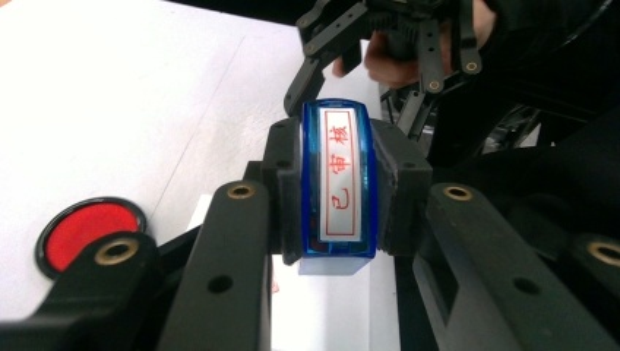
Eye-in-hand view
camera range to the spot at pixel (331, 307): 9.0 inches
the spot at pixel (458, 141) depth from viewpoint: 17.3 inches
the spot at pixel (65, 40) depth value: 14.9 inches
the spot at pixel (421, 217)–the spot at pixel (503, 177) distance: 13.5 inches
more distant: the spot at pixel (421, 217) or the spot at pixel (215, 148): the spot at pixel (215, 148)
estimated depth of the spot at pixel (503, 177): 14.4 inches
